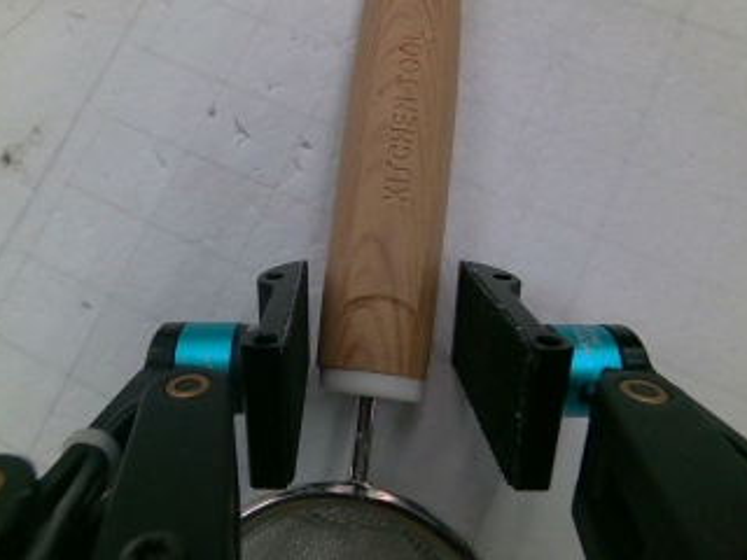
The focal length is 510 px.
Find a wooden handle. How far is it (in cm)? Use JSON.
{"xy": [391, 206], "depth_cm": 8.7}
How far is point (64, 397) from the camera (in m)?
0.114
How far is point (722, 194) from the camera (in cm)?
11.4
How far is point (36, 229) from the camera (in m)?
0.122
